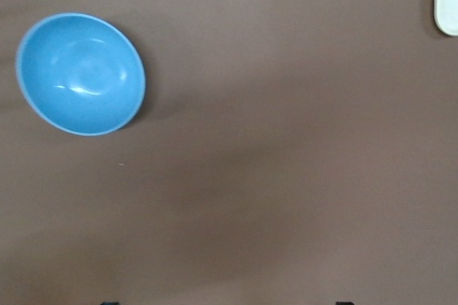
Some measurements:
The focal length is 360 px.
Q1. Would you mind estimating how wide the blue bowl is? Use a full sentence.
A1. For the blue bowl, the width is 5.4 inches.

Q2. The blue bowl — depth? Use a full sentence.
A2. The distance between the lens and the blue bowl is 17.1 inches.

